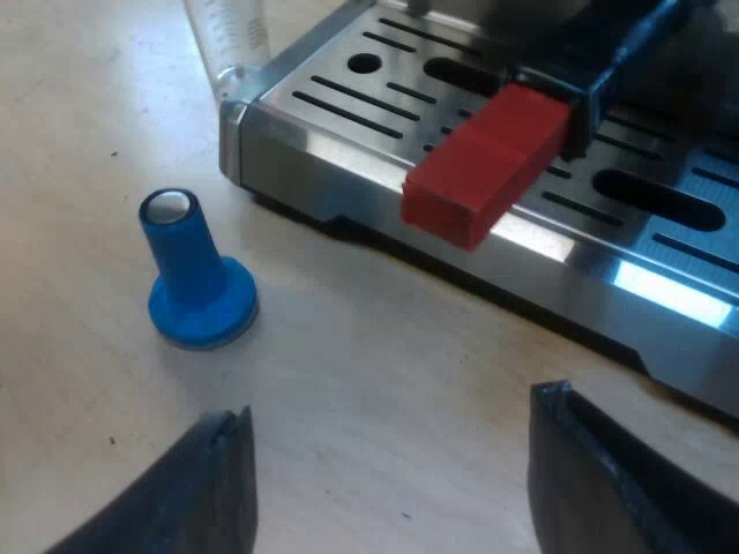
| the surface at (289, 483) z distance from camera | 11 inches |
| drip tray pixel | (346, 104) |
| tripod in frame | no |
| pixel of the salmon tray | can't see any salmon tray |
